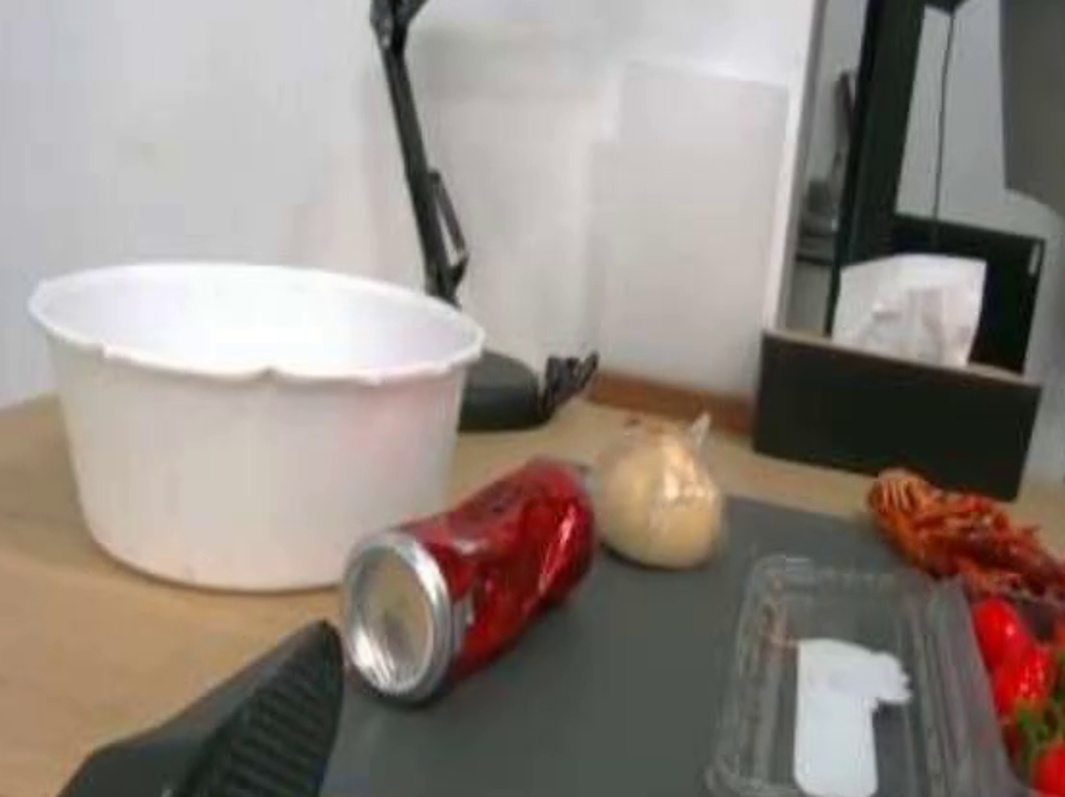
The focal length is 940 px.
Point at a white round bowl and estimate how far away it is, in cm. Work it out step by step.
Pixel: (259, 414)
Edges: (65, 420), (453, 436)
Size in the image = sqrt((453 - 65)**2 + (436 - 420)**2) = 388 px
Physical size ~ 18.5 cm
Distance from the camera = focal length * physical size / size in the image = 940 * 18.5 / 388 = 44.8 cm
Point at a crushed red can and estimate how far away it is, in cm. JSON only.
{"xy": [438, 591], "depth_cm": 37.6}
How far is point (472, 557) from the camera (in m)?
0.399
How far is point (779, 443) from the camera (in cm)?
79.7
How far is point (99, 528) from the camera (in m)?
0.470
